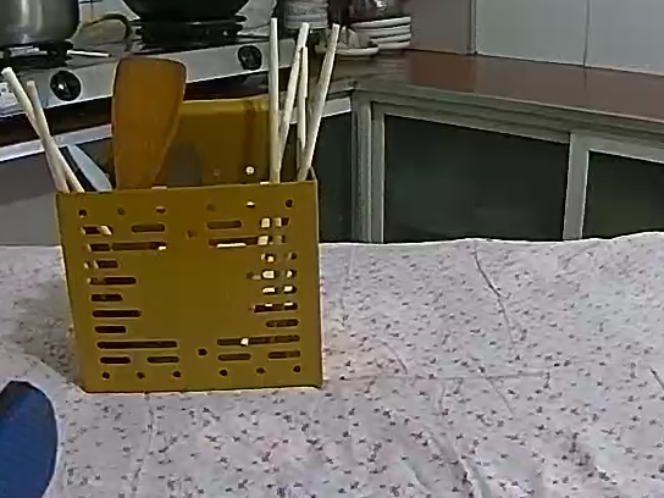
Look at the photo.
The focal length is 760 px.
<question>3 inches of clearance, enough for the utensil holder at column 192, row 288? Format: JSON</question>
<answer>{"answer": false}</answer>
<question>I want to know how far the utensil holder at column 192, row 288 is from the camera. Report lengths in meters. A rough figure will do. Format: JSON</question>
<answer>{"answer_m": 0.43}</answer>
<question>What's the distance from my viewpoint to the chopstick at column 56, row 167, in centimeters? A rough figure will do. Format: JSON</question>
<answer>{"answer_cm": 41}</answer>
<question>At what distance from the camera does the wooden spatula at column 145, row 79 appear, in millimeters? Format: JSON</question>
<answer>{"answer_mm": 456}</answer>
